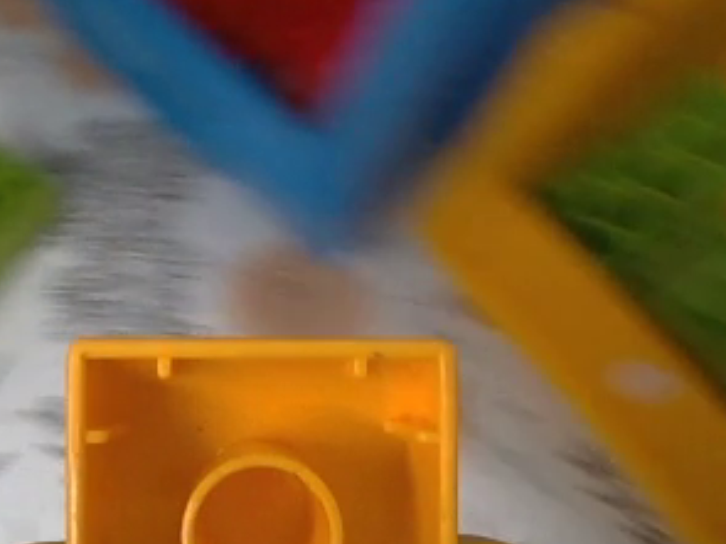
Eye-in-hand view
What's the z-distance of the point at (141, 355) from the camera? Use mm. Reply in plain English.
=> The estimated depth of the point at (141, 355) from the camera is 77 mm.
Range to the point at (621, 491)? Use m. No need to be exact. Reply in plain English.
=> The point at (621, 491) has a depth from the camera of 0.26 m.
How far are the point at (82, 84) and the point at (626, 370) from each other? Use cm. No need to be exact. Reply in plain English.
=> The segment joining the point at (82, 84) and the point at (626, 370) has a length of 18 cm.
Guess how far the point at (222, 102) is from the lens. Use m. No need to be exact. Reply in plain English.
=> In this image, the depth of the point at (222, 102) is roughly 0.23 m.
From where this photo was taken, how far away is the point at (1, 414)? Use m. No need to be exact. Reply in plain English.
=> From the lens, the point at (1, 414) is about 0.26 m away.
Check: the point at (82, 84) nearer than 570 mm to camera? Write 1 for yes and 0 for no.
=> 1
